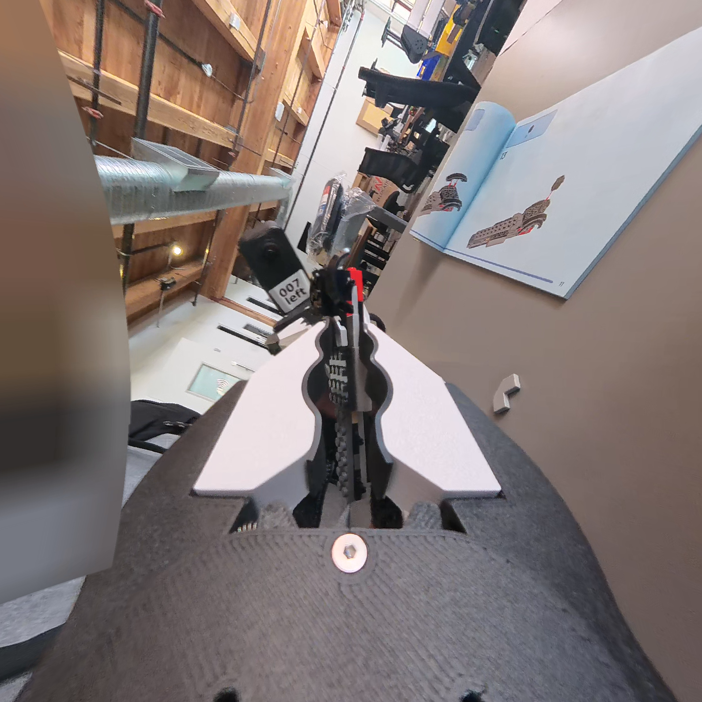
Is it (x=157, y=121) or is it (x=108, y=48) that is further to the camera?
(x=157, y=121)

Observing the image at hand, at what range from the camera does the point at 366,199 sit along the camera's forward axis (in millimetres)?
1668

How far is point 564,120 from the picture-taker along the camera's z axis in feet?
0.669

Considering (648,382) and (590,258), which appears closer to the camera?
(648,382)

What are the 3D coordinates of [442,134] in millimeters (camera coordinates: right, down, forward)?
(1254, -2961, 4032)

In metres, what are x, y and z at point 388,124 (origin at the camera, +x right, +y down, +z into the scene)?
(0.426, -2.602, 3.383)

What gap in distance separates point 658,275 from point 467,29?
5.853 ft

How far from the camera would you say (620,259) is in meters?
0.126

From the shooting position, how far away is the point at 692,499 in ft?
0.257

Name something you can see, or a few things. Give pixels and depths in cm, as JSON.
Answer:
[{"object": "model", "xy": [342, 374], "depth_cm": 14.4}]

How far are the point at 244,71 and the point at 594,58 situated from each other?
6338 mm

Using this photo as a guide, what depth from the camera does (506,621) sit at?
0.044 metres

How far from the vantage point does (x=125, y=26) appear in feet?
8.772

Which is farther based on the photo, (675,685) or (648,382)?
(648,382)

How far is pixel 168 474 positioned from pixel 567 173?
24.5 cm

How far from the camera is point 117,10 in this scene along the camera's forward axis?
2.550m

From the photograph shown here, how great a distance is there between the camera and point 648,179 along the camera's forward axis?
126 mm

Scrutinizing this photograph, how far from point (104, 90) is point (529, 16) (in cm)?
344.6
